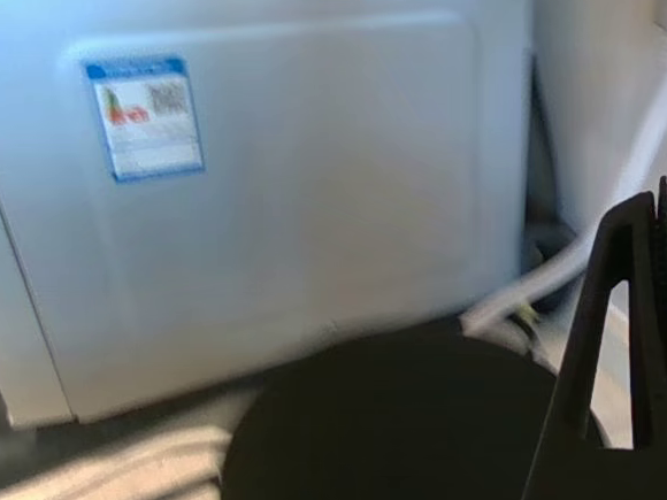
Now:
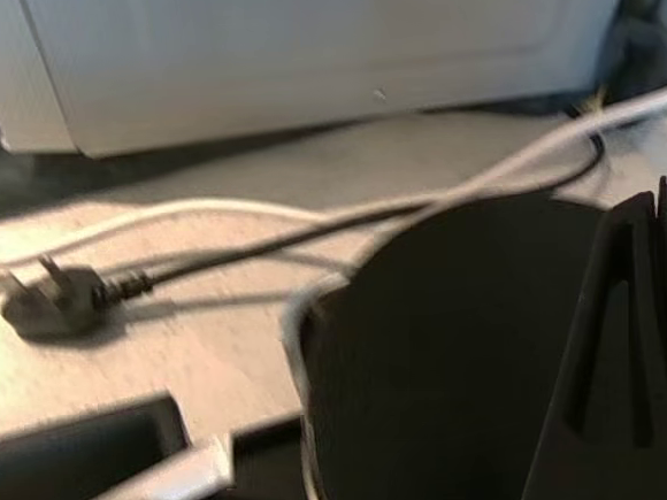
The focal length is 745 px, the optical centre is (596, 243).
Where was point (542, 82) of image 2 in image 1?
[473, 287]
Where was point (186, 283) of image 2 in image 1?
out of view
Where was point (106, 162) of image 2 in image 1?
[98, 425]
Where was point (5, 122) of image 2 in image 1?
[11, 401]
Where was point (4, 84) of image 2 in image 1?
[12, 366]
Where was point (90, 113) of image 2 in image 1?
[84, 381]
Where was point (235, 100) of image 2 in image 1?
[205, 349]
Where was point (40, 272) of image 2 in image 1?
out of view
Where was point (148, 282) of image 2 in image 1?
out of view
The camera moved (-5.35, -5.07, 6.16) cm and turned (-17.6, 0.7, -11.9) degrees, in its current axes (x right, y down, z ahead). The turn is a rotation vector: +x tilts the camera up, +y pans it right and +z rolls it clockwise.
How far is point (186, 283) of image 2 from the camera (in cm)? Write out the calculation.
Match in image 1: out of view, so can't triangulate
Depth ≈ 37.2 cm
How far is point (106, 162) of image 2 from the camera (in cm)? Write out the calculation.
Match in image 1: (98, 425)
Lens distortion: small
Without the rotation = (98, 425) rotated by (17.6, -0.7, 11.9) degrees = (85, 87)
Parallax in y = 87 − 162 = -75 px
Pixels from centre = 87 − 243 = -156 px
Depth = (focal length × move down − pixels from centre × move ahead) / parallax = (745 × (-5.07) − (-156) × 6.16) / (-75) = (-3777.15 − (-960.96)) / (-75) = -2816.19 / (-75) = 37.5 cm
